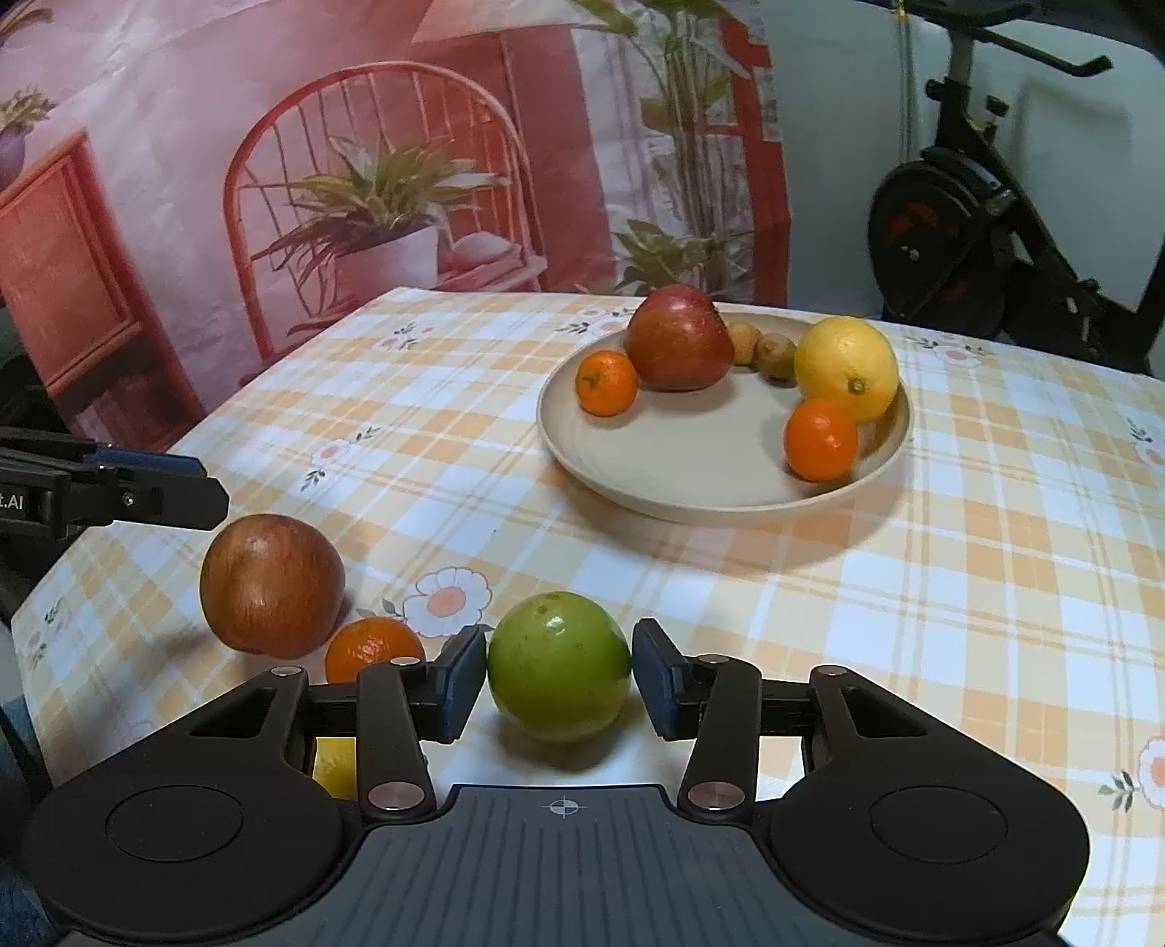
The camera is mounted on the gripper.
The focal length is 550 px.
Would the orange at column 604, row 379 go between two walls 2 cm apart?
no

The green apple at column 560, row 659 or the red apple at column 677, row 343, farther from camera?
red apple

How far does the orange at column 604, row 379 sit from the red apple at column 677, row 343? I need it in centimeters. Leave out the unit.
4.4

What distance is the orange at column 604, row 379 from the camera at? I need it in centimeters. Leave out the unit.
28.6

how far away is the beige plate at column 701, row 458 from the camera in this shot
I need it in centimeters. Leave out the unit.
26.1

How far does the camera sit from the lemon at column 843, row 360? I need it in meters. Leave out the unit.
0.224

